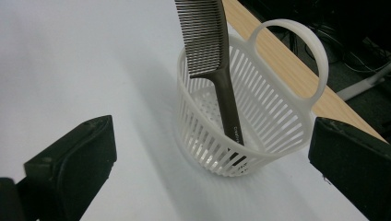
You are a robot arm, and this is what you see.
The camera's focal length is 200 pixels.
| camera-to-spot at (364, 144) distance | 6.3 centimeters. |
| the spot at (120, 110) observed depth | 25.4 centimeters. |
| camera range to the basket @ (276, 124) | 21.5 centimeters. |
